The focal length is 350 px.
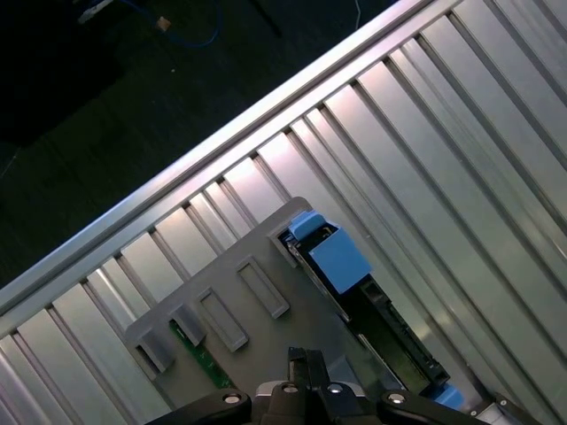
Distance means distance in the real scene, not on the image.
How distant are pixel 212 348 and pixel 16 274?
1157mm

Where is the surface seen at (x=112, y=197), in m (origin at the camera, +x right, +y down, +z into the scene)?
(-0.561, -0.062, 1.143)

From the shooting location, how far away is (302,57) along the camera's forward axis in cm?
116.9

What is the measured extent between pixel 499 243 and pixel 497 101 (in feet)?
0.455

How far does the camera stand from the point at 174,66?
116.6 centimetres

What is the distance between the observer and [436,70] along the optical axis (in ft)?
1.114

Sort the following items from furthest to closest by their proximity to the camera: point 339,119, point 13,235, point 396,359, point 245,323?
point 13,235, point 339,119, point 245,323, point 396,359

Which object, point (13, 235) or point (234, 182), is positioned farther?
point (13, 235)

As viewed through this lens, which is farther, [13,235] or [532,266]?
[13,235]

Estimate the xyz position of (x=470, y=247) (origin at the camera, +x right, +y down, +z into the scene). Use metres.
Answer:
(0.178, 0.029, 0.332)

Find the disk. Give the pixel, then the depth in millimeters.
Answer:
[348,266], 170 millimeters

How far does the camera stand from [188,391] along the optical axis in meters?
0.315

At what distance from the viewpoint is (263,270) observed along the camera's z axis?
0.317 m

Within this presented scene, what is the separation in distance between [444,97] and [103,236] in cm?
35.3

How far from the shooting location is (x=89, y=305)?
1.059ft

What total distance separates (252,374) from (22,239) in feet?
3.848

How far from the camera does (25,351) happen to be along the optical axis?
12.65 inches

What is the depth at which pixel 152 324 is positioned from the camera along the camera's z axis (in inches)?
12.43
